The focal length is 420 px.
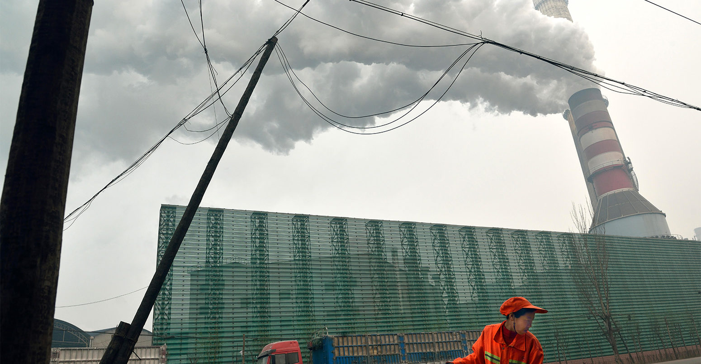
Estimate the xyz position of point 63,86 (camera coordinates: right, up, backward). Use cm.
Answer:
(-232, 78, -338)

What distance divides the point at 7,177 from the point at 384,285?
26.9 meters

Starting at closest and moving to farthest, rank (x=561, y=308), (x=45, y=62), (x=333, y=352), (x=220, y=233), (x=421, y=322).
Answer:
(x=45, y=62) → (x=333, y=352) → (x=220, y=233) → (x=421, y=322) → (x=561, y=308)

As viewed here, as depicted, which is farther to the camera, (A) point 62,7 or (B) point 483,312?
(B) point 483,312

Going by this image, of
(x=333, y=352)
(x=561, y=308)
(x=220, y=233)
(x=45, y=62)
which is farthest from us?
(x=561, y=308)

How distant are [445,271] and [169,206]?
19.8 m

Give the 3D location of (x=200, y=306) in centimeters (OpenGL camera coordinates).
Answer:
(-815, -678, -2266)

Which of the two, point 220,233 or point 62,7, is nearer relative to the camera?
point 62,7

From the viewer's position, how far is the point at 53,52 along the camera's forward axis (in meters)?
3.41

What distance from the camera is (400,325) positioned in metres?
28.0

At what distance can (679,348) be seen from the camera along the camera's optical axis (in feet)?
125

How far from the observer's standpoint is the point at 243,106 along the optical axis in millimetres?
9695

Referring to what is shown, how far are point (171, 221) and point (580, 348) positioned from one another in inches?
1302

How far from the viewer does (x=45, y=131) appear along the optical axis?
3.17m

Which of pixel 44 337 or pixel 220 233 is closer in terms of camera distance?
pixel 44 337

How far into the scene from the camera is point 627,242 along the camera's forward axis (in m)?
42.1

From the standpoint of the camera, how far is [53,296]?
3.00 m

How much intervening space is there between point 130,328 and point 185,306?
646 inches

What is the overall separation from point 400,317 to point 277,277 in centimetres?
905

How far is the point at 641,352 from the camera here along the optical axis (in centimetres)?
3250

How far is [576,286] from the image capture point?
35.8 m

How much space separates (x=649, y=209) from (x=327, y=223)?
237 ft

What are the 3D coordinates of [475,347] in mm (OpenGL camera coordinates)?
(1145, -1523, -3828)
